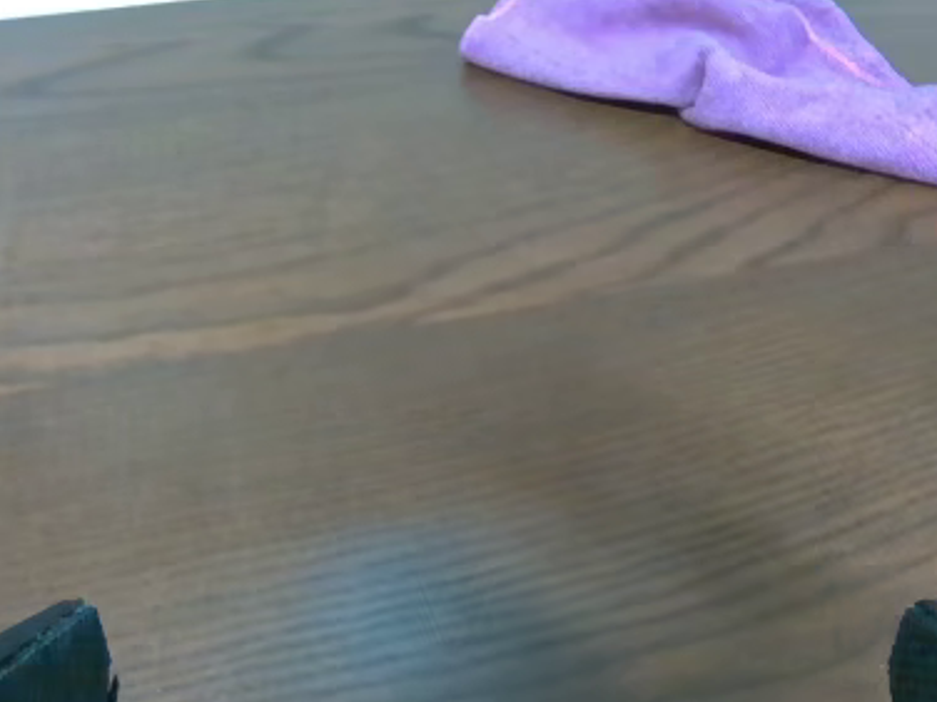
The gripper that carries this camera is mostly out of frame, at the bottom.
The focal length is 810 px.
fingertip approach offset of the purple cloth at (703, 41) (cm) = 38
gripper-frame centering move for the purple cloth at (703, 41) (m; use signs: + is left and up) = (-0.11, 0.05)
